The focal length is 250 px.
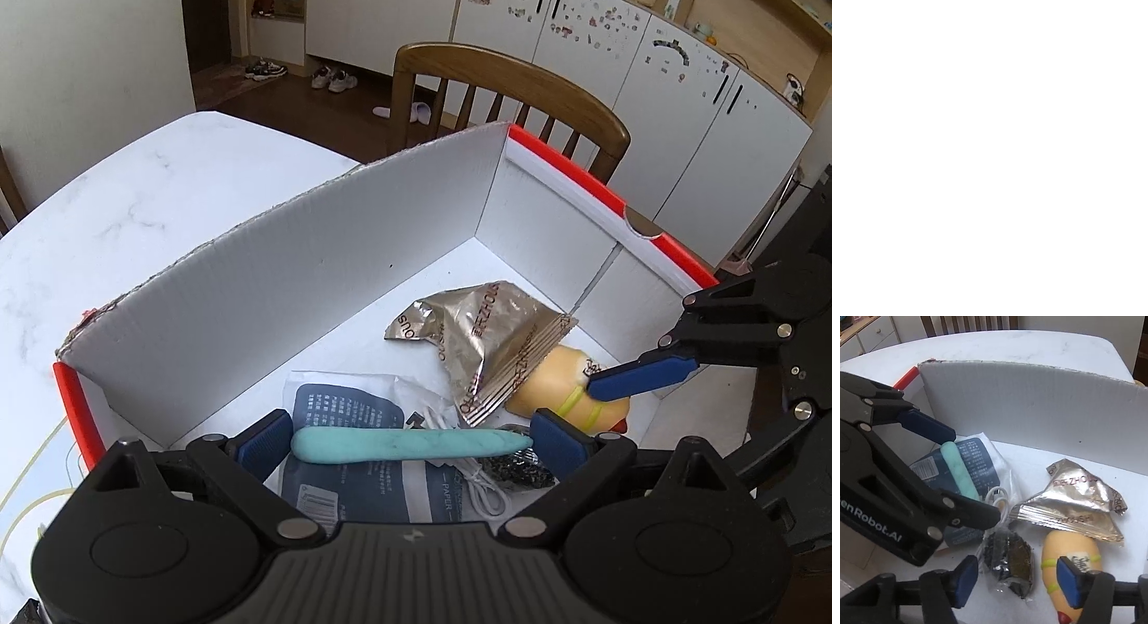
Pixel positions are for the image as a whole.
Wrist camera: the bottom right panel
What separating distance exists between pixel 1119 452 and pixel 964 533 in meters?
0.176

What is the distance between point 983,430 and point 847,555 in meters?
0.204

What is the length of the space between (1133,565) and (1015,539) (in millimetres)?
114

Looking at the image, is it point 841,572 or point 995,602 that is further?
point 995,602

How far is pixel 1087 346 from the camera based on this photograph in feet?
1.455

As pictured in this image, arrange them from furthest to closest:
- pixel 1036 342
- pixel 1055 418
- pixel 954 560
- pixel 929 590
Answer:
pixel 1036 342 → pixel 1055 418 → pixel 954 560 → pixel 929 590

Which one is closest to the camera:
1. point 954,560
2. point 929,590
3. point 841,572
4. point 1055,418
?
point 929,590

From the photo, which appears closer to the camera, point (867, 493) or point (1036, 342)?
point (867, 493)

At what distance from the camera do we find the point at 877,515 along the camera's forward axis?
0.280ft

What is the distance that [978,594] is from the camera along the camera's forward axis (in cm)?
19.5

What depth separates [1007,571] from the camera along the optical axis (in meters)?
0.164

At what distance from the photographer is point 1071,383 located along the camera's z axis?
201mm

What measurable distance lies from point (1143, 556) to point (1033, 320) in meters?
1.178

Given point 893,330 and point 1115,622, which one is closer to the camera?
point 1115,622

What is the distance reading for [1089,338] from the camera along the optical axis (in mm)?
472

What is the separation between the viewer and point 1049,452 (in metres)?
0.278

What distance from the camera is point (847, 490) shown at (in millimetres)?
80

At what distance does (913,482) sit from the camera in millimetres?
112

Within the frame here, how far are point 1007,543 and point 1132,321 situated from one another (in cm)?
124.6

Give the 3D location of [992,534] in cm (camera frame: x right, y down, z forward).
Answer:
(-0.2, 5.4, 20.1)

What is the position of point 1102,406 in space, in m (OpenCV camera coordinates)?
(0.096, -0.061, 0.203)

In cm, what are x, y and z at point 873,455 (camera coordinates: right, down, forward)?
(-6.2, -0.9, 11.5)

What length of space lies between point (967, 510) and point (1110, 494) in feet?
0.399
